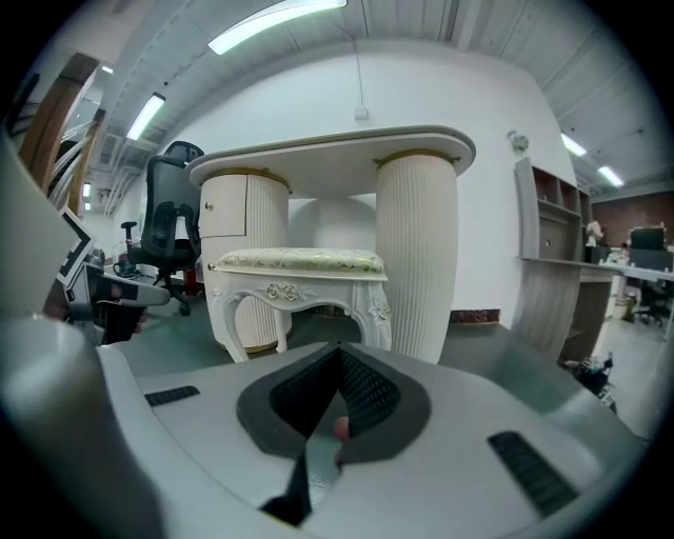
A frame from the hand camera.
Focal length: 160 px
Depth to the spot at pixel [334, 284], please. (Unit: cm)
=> 25.1 centimetres
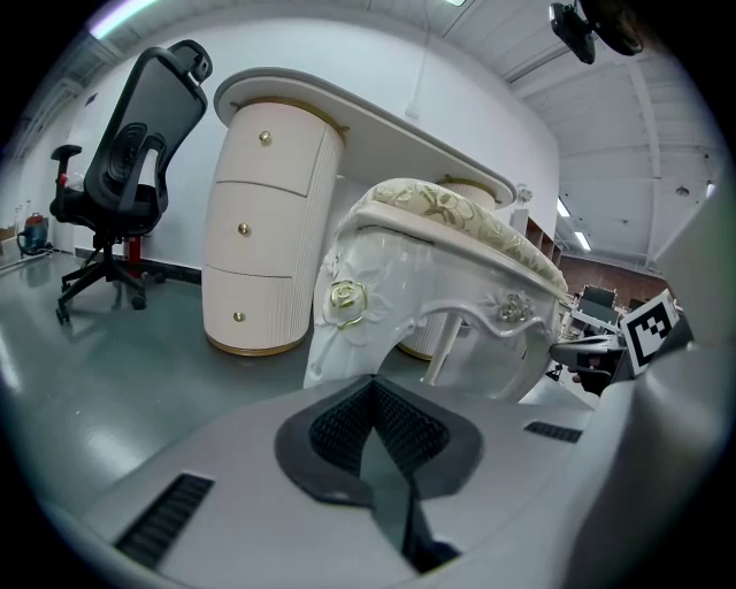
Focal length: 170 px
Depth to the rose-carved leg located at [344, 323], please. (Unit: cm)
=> 9.6 centimetres
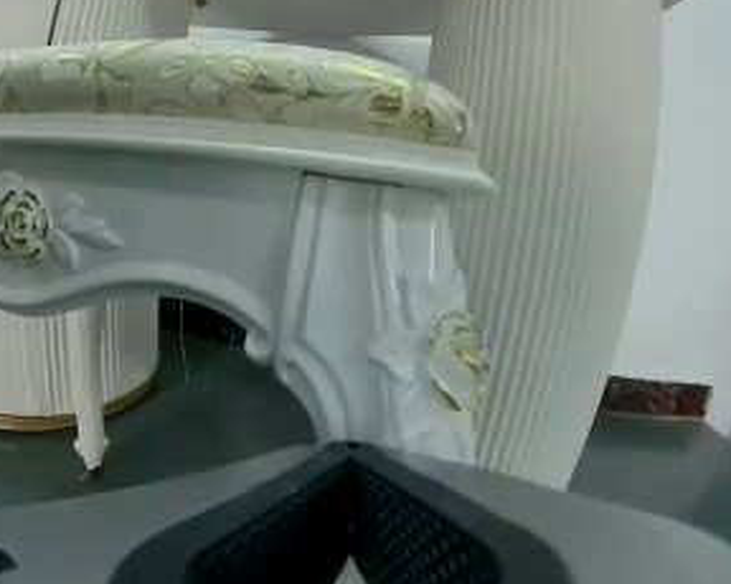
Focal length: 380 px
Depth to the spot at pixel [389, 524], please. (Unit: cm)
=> 9.1 centimetres
